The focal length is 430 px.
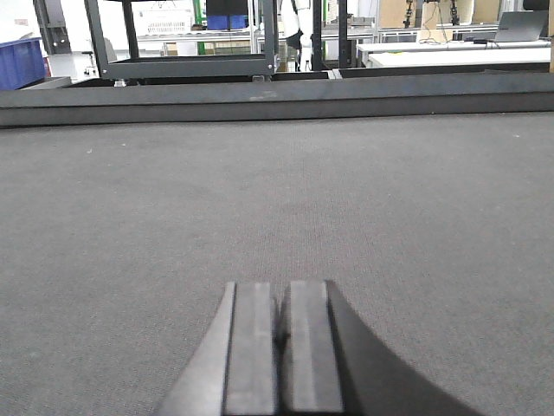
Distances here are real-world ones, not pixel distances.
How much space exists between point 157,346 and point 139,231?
199 millimetres

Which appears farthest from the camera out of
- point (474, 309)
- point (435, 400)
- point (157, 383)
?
point (474, 309)

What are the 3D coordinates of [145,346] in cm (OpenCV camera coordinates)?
(-9.5, 11.1, 31.4)

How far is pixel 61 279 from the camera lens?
0.404 m

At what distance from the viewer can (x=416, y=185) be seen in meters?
0.582

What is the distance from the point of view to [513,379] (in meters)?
0.281

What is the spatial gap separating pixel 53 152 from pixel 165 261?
511mm

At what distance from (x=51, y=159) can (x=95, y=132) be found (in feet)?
0.546

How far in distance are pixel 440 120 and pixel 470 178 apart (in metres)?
0.317

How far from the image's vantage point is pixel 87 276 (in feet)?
1.336

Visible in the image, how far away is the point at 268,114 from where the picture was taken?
3.060 feet

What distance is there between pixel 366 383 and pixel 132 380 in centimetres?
25.6

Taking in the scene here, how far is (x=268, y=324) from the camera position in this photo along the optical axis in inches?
3.65

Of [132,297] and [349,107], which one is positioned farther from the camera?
[349,107]

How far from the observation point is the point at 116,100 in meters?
0.950

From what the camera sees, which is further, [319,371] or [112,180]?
[112,180]

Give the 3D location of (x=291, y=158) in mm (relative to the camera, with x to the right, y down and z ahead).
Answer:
(25, -58, 698)

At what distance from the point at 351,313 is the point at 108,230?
1.448 ft

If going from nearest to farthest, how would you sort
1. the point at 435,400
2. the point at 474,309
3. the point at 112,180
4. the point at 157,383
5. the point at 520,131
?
the point at 435,400
the point at 157,383
the point at 474,309
the point at 112,180
the point at 520,131

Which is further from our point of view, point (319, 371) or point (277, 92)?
point (277, 92)

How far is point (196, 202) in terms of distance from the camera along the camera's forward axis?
1.825ft

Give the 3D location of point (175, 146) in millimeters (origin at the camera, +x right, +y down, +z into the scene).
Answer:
(-184, -87, 784)

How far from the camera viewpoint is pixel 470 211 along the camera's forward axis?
1.649 feet
